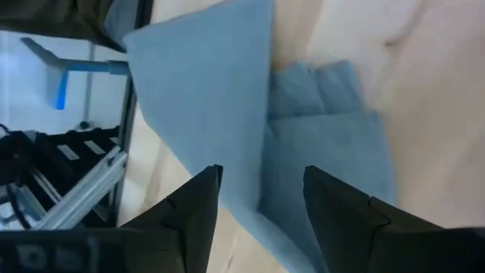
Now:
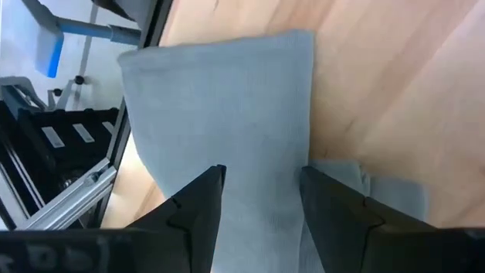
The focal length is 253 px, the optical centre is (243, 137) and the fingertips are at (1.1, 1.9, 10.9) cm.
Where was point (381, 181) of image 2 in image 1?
[324, 72]
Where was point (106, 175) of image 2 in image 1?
[118, 159]
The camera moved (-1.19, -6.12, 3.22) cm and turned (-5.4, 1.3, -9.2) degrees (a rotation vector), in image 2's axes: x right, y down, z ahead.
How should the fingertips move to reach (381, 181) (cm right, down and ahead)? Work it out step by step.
Match in image 1: (324, 72)
Lens distortion: small
Without the rotation = (324, 72) rotated by (5.4, -1.3, 9.2) degrees = (331, 60)
Parallax in y = 60 − 181 = -121 px
Pixels from centre = 60 − 137 = -77 px
Depth = (focal length × move down − pixels from centre × move ahead) ÷ parallax = (253 × (-6.12) − (-77) × 3.22) ÷ (-121) = (-1548.36 − (-247.94)) ÷ (-121) = -1300.42 ÷ (-121) = 10.7 cm
Right of the camera = (x − centre x) × depth ÷ focal length = (381 − 243) × 10.7 ÷ 253 = 5.8 cm
Down from the camera = (y − centre y) × depth ÷ focal length = (181 − 137) × 10.7 ÷ 253 = 1.9 cm
From the fingertips = (right, down, depth) − fingertips = (5.8, 1.9, 10.7) − (1.1, 1.9, 10.9) = (4.7, 0.0, -0.2) cm
Between the fingers? maybe
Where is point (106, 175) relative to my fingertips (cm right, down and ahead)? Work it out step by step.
Match in image 1: (118, 159)
Lens distortion: small
Without the rotation = (118, 159) rotated by (5.4, -1.3, 9.2) degrees = (111, 114)
Parallax in y = 114 − 175 = -61 px
Pixels from centre = 114 − 137 = -23 px
Depth = (focal length × move down − pixels from centre × move ahead) ÷ parallax = (253 × (-6.12) − (-23) × 3.22) ÷ (-61) = (-1548.36 − (-74.06)) ÷ (-61) = -1474.3 ÷ (-61) = 24.2 cm
Right of the camera = (x − centre x) × depth ÷ focal length = (106 − 243) × 24.2 ÷ 253 = -13.1 cm
Down from the camera = (y − centre y) × depth ÷ focal length = (175 − 137) × 24.2 ÷ 253 = 3.6 cm
From the fingertips = (right, down, depth) − fingertips = (-13.1, 3.6, 24.2) − (1.1, 1.9, 10.9) = (-14.2, 1.7, 13.3) cm
Between the fingers? no
